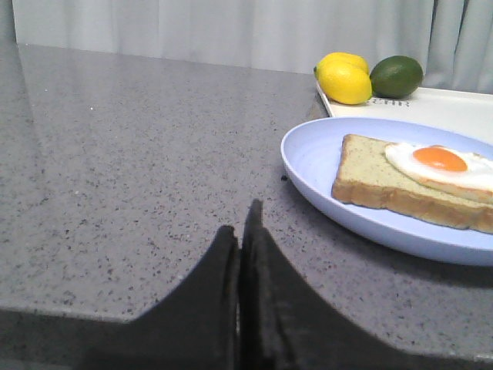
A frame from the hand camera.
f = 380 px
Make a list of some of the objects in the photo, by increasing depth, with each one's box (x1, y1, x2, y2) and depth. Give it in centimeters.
1. fried egg: [385, 143, 493, 204], 29.2 cm
2. toast slice: [332, 134, 493, 234], 29.4 cm
3. light blue plate: [281, 117, 493, 266], 36.5 cm
4. yellow lemon: [317, 60, 372, 105], 53.9 cm
5. white cutting board: [317, 84, 493, 144], 57.3 cm
6. green avocado: [370, 56, 424, 99], 58.9 cm
7. yellow lemon: [314, 52, 369, 79], 59.0 cm

